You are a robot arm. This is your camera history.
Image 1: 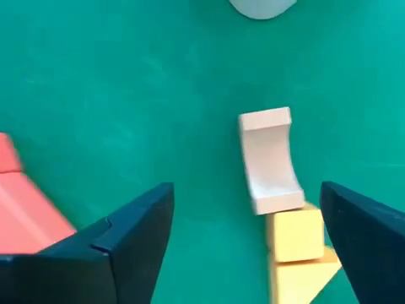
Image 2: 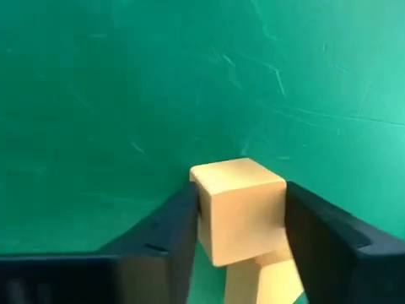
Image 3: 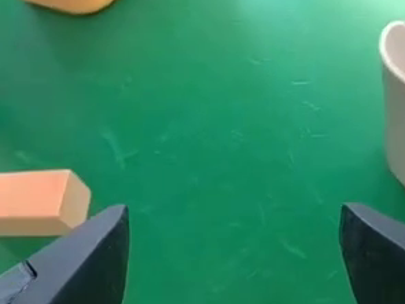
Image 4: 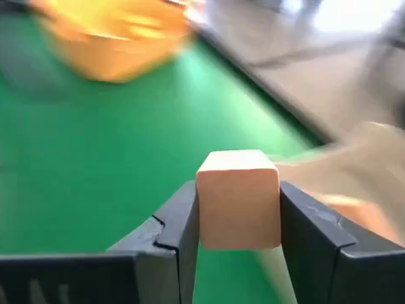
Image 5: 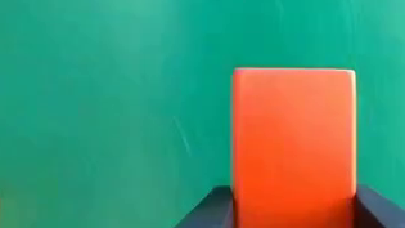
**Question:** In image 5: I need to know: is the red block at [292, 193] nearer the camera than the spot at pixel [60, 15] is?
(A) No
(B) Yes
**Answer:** (B) Yes

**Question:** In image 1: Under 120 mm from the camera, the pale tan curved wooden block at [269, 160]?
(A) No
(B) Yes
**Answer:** (A) No

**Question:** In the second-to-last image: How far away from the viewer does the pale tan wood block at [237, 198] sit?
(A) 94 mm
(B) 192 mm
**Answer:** (A) 94 mm

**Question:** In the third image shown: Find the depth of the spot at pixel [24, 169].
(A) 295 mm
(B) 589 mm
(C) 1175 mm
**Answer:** (A) 295 mm

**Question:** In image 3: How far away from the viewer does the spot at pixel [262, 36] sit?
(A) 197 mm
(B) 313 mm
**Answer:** (B) 313 mm

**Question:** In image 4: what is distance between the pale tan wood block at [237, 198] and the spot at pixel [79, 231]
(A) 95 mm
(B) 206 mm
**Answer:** (B) 206 mm

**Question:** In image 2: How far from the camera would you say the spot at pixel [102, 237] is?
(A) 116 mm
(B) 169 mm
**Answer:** (A) 116 mm

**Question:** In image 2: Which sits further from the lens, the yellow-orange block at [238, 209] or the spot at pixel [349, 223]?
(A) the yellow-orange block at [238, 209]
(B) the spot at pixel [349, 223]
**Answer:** (A) the yellow-orange block at [238, 209]

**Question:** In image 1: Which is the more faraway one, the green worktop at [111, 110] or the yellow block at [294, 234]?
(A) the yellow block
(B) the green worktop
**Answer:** (B) the green worktop

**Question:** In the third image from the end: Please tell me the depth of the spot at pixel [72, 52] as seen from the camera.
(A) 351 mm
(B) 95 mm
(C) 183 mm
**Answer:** (A) 351 mm

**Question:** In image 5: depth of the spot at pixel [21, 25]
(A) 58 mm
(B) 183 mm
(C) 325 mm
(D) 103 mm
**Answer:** (B) 183 mm

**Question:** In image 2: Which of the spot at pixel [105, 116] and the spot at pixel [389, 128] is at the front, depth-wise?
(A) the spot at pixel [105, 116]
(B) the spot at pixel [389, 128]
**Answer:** (A) the spot at pixel [105, 116]

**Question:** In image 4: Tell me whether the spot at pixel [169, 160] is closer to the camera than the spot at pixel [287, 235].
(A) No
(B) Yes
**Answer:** (A) No

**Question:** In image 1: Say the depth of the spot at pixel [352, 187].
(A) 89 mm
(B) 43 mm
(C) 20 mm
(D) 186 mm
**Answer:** (D) 186 mm

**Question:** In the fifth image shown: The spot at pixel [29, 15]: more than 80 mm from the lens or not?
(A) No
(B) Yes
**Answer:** (B) Yes

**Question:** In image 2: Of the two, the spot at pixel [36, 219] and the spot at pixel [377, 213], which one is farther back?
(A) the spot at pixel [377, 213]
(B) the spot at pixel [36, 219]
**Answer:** (A) the spot at pixel [377, 213]

